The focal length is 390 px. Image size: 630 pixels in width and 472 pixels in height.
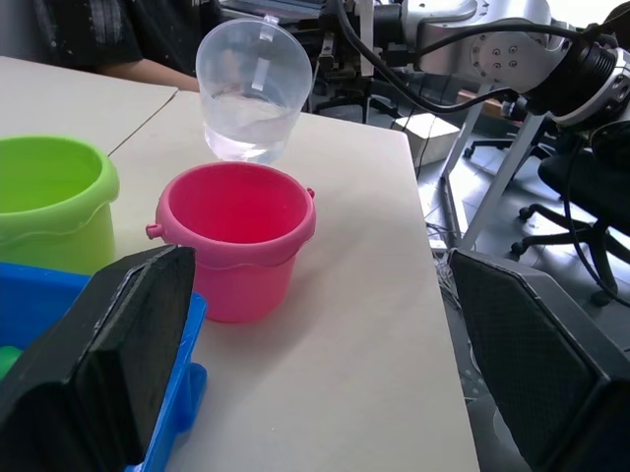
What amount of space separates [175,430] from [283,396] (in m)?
0.072

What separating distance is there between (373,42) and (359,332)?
0.772 feet

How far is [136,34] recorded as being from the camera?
81.9cm

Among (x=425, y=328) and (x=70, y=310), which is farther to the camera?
(x=425, y=328)

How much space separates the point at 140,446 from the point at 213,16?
33.23 inches

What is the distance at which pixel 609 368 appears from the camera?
5.5 cm

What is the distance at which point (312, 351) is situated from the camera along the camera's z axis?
0.298 m

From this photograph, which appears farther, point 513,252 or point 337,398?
point 513,252

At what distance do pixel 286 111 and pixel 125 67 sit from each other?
66.6 cm

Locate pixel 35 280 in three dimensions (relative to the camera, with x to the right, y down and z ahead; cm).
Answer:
(-15.7, 2.5, 21.7)

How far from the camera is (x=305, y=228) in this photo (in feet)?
0.865

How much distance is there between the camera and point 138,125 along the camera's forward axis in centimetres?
55.3

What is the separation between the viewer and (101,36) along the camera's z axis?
785 millimetres

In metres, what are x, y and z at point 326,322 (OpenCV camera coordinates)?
(0.010, 0.071, 0.323)

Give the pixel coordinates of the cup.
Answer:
(254, 88)

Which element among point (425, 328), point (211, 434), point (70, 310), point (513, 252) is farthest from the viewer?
point (513, 252)

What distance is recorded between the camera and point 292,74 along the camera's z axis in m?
0.315

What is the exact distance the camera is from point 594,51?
0.932ft
